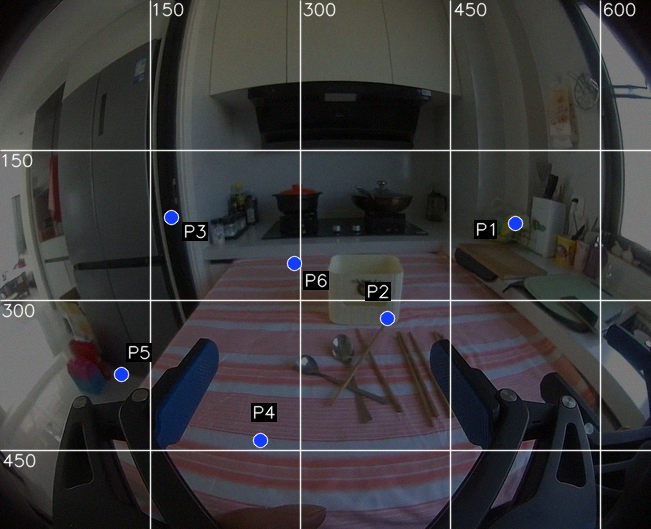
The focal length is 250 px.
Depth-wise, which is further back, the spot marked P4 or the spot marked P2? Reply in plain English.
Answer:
The spot marked P2 is deeper.
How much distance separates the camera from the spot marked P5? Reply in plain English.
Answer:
Somewhere near 1188 mm.
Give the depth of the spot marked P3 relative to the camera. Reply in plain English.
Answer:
Approximately 848 mm.
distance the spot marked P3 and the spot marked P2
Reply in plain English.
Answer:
Best guess: 865 mm.
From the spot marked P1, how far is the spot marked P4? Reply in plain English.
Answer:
Best guess: 1119 mm.
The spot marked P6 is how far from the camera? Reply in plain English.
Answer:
It's 927 mm away.
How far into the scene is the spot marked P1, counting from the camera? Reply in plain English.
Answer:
That's 811 mm.
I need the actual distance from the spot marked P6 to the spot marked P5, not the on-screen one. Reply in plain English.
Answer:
About 1492 mm apart.
